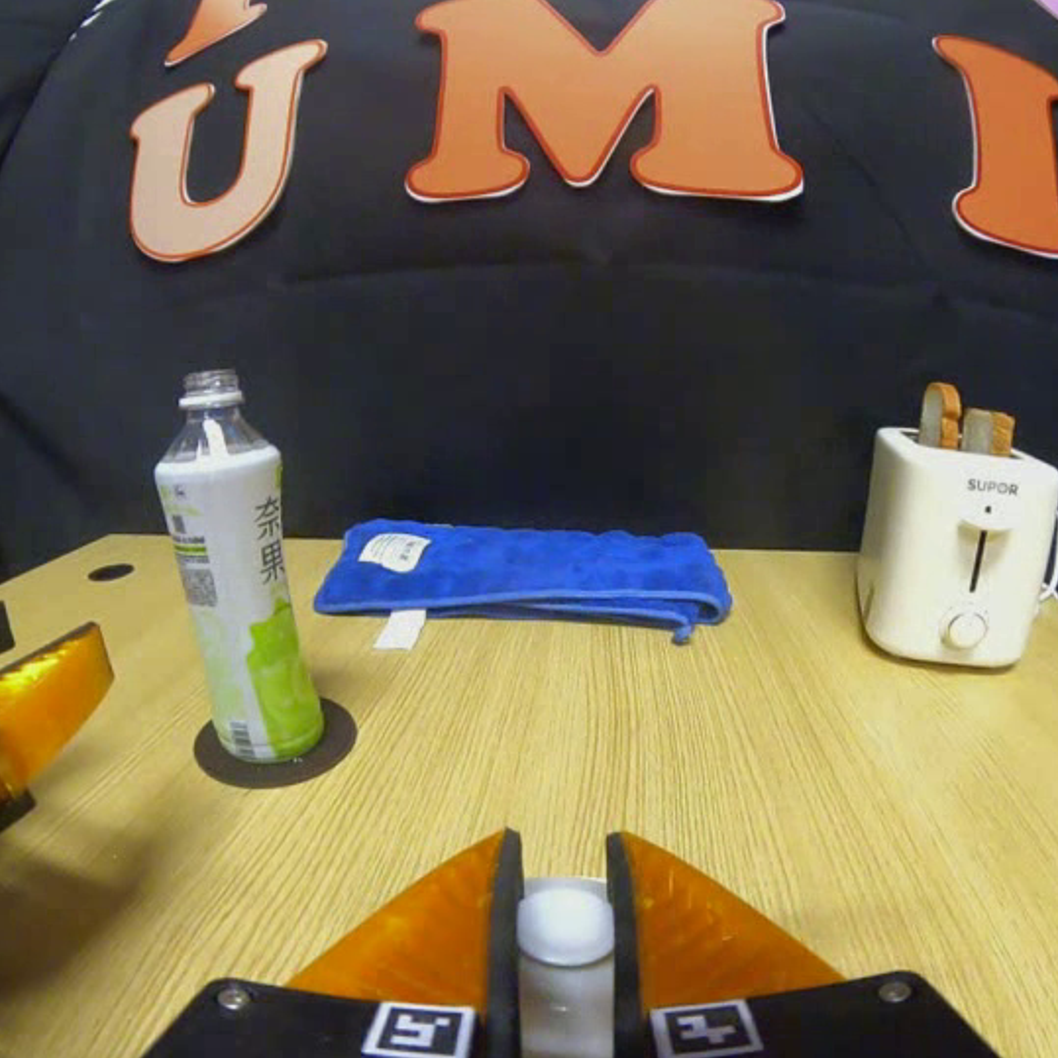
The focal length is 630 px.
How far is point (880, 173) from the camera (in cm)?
44.7
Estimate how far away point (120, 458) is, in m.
0.716
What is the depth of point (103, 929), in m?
0.168
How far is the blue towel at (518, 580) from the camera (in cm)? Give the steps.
Actual size: about 36.5 cm
Opposite edges: (330, 571), (728, 590)
Apparent size = sqrt((728 - 330)^2 + (590 - 571)^2) = 398 px
Distance = focal length * actual size / apparent size = 630 * 36.5 / 398 = 57.8 cm
